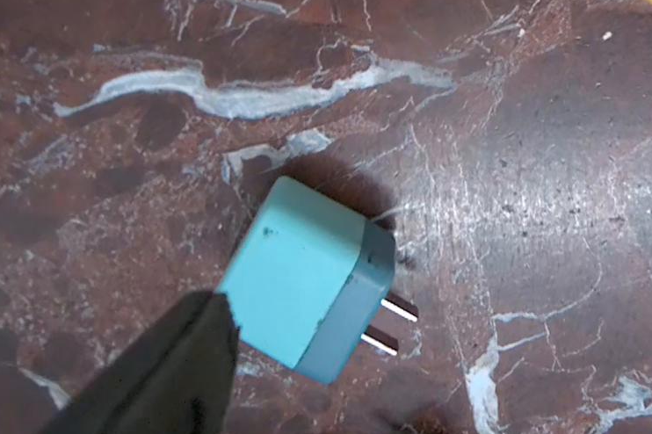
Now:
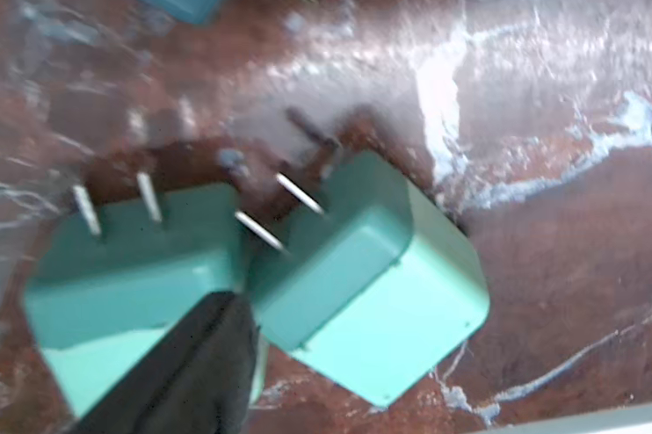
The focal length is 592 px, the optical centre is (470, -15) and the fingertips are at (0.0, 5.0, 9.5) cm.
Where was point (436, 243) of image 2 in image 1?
out of view
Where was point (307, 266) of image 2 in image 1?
out of view
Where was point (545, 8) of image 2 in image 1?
[552, 323]
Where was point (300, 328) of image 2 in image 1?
out of view
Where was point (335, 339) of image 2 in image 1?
out of view
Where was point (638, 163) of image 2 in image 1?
[637, 430]
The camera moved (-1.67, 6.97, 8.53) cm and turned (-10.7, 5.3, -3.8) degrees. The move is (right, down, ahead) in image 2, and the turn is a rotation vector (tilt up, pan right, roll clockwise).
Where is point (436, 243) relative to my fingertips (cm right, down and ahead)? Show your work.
Same point in image 1: out of view, so can't triangulate
Depth ≈ 14.3 cm
Right of the camera ≈ -0.8 cm
Down from the camera ≈ 5.8 cm
From the fingertips = (right, down, depth) − fingertips = (-0.8, 5.8, 14.3) − (0.0, 5.0, 9.5) = (-0.8, 0.8, 4.8) cm
Between the fingers? no
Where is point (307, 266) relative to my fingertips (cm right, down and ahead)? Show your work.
Same point in image 1: out of view, so can't triangulate
Depth ≈ 13.1 cm
Right of the camera ≈ -3.6 cm
Down from the camera ≈ 5.8 cm
From the fingertips = (right, down, depth) − fingertips = (-3.6, 5.8, 13.1) − (0.0, 5.0, 9.5) = (-3.6, 0.8, 3.6) cm
Between the fingers? no
